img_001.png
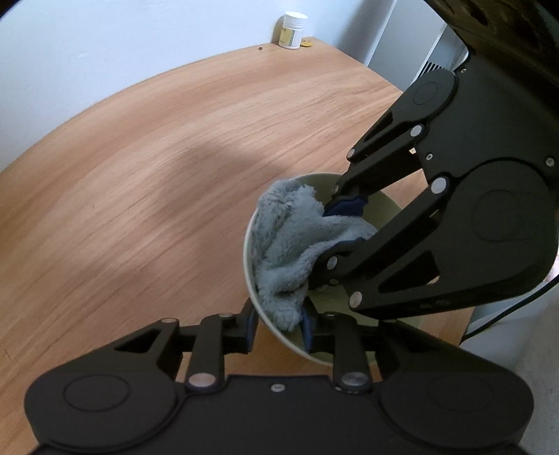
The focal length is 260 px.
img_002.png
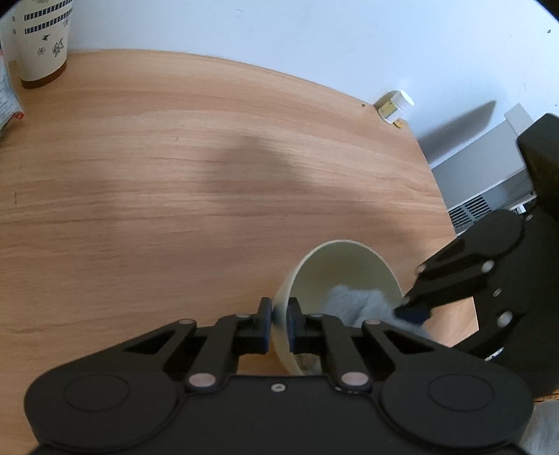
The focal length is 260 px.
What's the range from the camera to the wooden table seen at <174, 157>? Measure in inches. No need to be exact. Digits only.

9

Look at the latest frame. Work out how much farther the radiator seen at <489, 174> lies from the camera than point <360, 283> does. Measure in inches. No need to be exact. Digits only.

10

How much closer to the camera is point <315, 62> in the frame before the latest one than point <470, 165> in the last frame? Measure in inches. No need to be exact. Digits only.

5

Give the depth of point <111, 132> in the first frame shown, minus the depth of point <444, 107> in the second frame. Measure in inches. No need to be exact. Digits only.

-10

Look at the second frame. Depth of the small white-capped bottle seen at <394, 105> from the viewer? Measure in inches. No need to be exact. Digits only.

16

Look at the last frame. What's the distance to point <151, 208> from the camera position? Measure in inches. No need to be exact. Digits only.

8

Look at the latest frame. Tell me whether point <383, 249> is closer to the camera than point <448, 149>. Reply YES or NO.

YES

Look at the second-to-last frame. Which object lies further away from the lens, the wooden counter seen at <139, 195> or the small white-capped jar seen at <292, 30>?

small white-capped jar

